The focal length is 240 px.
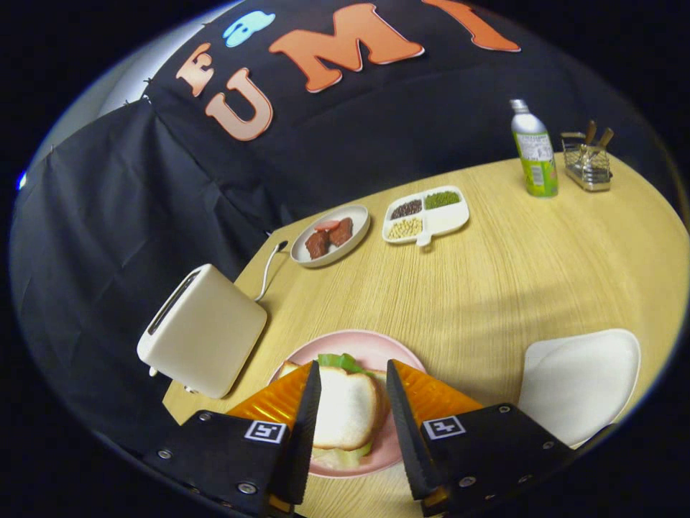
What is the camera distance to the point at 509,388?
0.141 metres

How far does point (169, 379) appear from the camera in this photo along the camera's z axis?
0.612m

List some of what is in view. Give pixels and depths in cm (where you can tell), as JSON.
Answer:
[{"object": "green bottle", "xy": [535, 150]}, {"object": "oval dish", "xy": [355, 215], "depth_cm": 55.9}, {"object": "wire caddy", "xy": [587, 164]}, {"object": "pale wooden table", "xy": [517, 265], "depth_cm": 23.7}, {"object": "cream toaster", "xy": [203, 330], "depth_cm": 29.5}, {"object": "white tray", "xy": [585, 381]}]

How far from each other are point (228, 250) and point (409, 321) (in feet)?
3.158

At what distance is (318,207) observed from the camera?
0.903m

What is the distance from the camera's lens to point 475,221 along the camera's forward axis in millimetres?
340

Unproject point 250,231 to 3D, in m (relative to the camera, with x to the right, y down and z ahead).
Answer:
(-0.454, -0.155, 1.068)

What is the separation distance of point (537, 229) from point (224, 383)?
55.1 cm

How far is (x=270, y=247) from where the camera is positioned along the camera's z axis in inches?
29.28

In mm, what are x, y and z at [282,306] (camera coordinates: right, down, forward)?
(-120, 102, 433)

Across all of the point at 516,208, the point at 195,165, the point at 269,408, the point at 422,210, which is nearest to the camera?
the point at 269,408

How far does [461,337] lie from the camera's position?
214 millimetres

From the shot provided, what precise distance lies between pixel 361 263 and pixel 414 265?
0.102 m

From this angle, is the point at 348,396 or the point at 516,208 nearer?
the point at 348,396

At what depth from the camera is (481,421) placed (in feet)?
0.177

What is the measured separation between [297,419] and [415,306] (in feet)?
0.765

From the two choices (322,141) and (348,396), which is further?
(322,141)

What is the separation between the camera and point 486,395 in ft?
0.489
